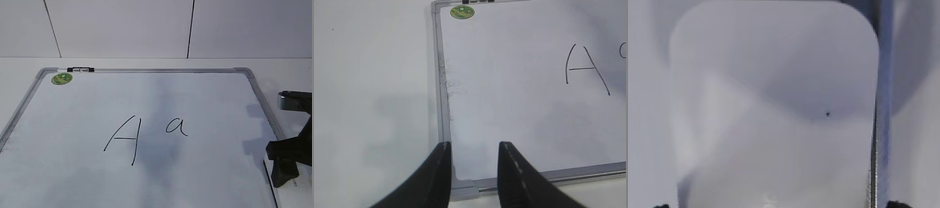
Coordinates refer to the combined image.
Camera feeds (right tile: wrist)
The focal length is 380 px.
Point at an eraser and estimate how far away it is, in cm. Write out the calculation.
Location: (774, 154)
Endpoints: (685, 173), (868, 173)
Apparent size = 868 - 685 = 183 px
True size ≈ 5.8 cm
Distance = focal length × true size / apparent size = 380 × 5.8 / 183 = 12.0 cm
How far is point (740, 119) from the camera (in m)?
0.115
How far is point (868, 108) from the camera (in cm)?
11.3
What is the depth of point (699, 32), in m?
0.110
